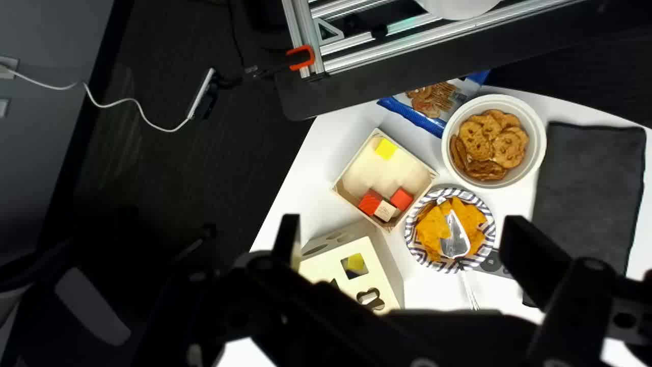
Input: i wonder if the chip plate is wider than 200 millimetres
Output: nope
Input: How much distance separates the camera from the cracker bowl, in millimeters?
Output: 589 millimetres
